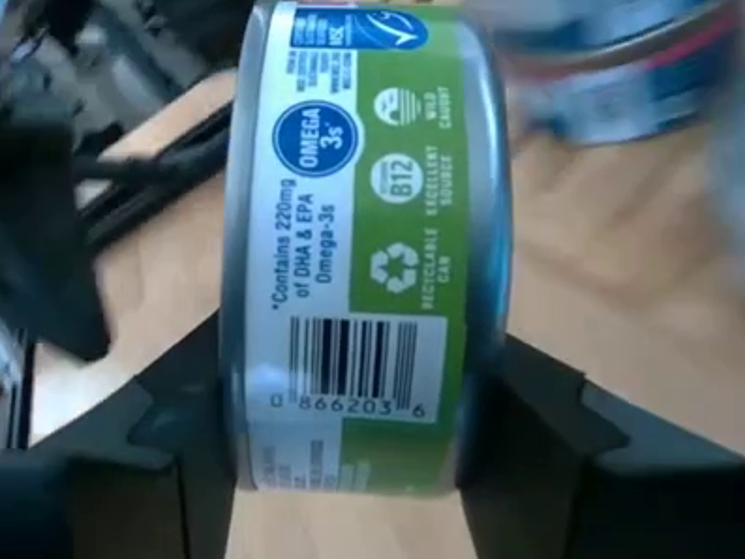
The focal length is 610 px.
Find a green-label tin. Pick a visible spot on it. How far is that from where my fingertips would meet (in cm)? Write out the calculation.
Where the fingertips would meet: at (343, 336), depth ~ 10.9 cm
Green-label tin: at (361, 241), depth ~ 7.5 cm
Forward = object depth - fingertip depth = 7.5 - 10.9 = -3.4 cm
Right of the fingertips ~ -0.1 cm
Down from the fingertips ~ -1.7 cm
Distance = sqrt(forward**2 + right**2 + down**2) = sqrt((-3.4)**2 + (-0.1)**2 + (-1.7)**2) = 3.8 cm
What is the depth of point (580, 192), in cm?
39.6
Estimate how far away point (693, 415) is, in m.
0.294
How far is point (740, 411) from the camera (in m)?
0.285
